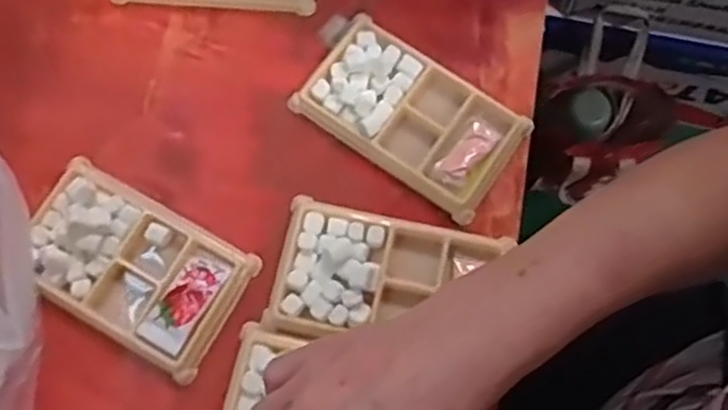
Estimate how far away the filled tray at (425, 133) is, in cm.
46.6
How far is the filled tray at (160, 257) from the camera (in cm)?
43.3
